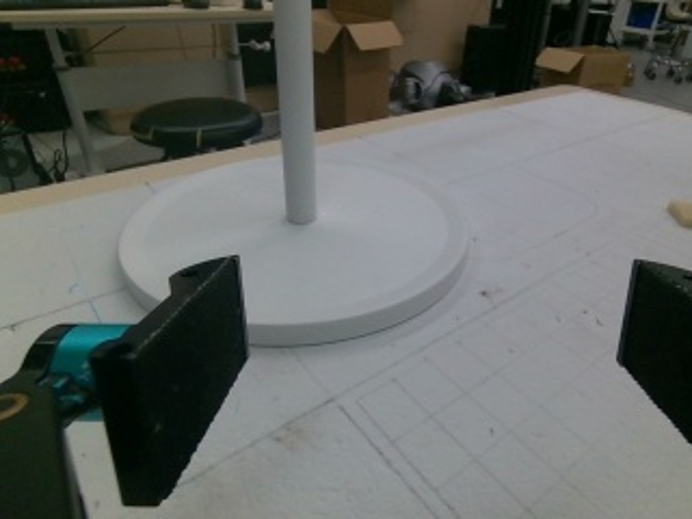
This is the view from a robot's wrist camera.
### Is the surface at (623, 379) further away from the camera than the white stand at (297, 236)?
No

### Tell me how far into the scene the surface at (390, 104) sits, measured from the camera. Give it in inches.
It's about 104.1 inches away.

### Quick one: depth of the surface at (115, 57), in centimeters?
Looks like 191.7 centimeters.

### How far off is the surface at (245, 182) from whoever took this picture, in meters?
Depth: 0.345 meters.

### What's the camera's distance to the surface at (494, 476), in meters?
Around 0.159 meters.

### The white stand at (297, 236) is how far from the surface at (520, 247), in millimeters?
I'd say 141 millimeters.

